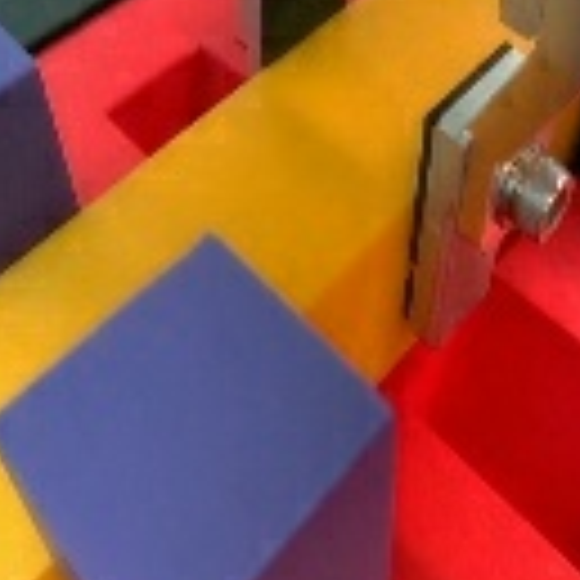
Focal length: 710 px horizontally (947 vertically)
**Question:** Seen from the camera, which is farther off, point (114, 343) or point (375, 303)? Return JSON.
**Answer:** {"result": "point (375, 303)"}

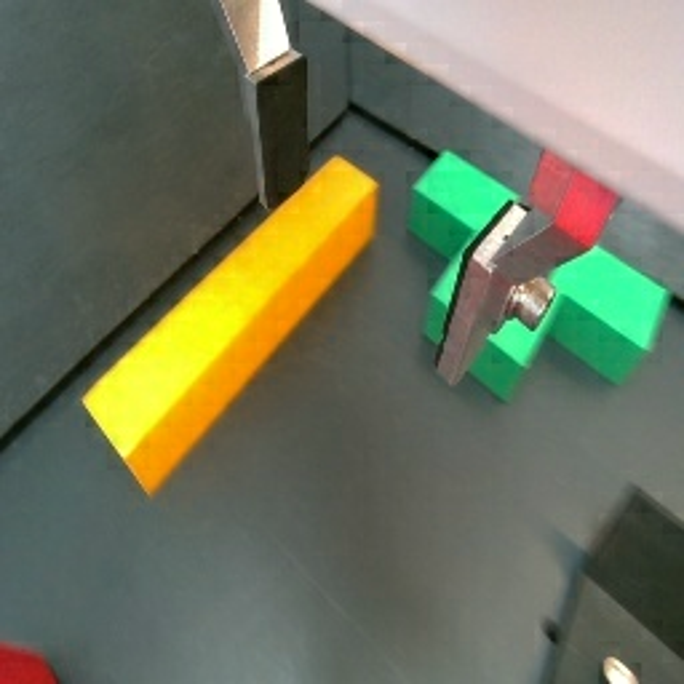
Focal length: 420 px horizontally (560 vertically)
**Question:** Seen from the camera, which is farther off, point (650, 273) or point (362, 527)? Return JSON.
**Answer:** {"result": "point (650, 273)"}

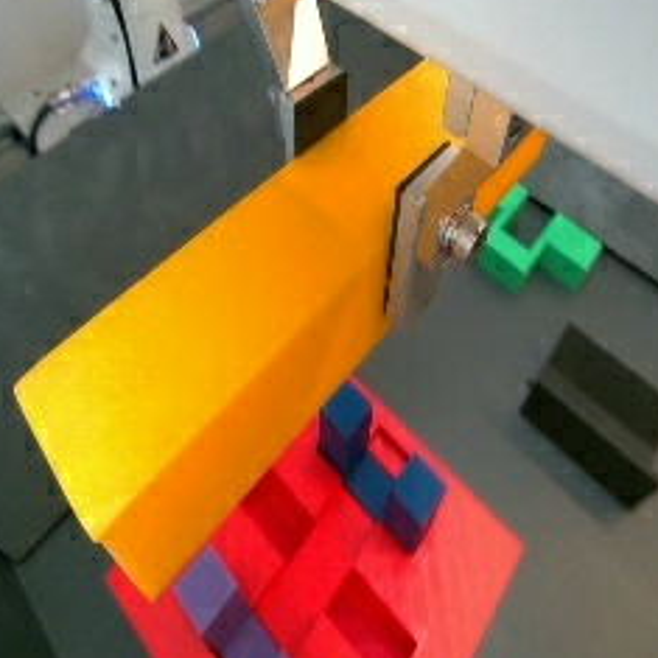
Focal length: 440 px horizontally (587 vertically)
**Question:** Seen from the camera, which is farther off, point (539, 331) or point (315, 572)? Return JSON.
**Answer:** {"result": "point (539, 331)"}

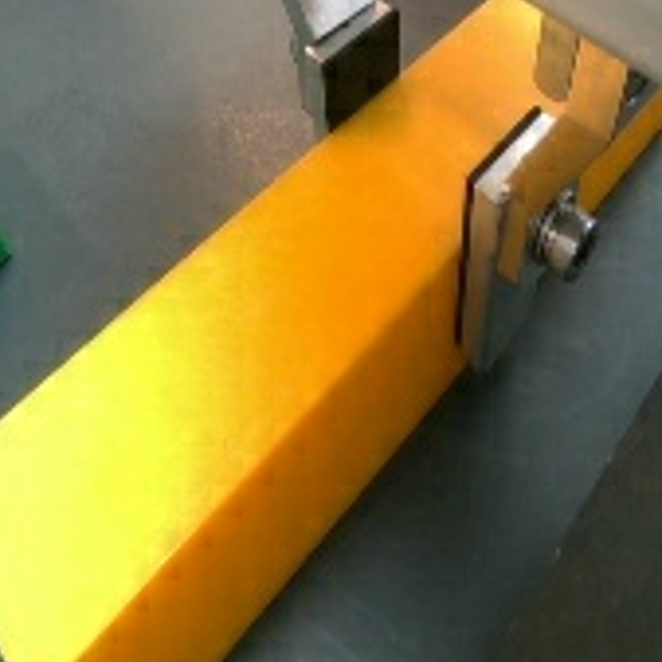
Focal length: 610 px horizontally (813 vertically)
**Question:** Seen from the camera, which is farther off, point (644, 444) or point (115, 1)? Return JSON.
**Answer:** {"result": "point (115, 1)"}

